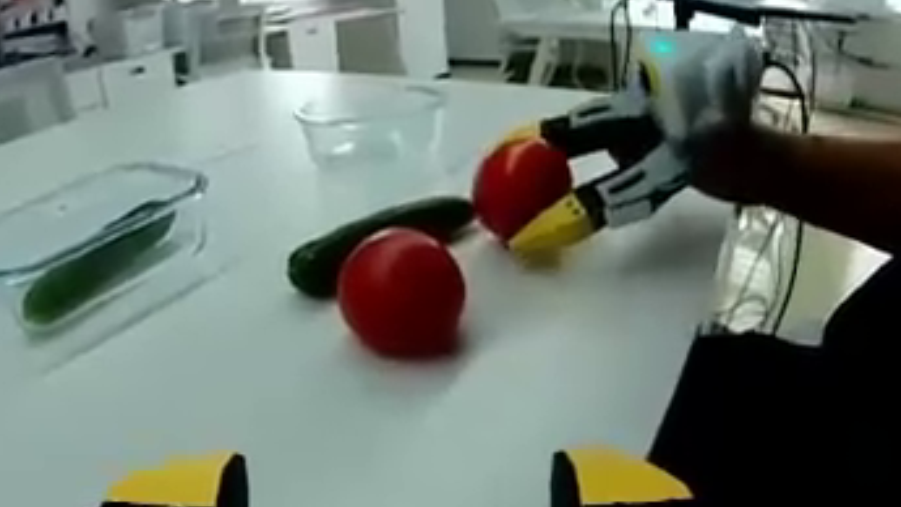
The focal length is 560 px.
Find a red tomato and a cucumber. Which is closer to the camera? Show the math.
Red tomato: pixel (398, 280), depth: about 28.4 cm
Cucumber: pixel (103, 267), depth: about 33.7 cm
Comparison: 28.4 < 33.7
Closer: red tomato
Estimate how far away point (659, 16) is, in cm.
232.0
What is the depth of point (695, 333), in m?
0.280
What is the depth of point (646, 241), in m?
0.386
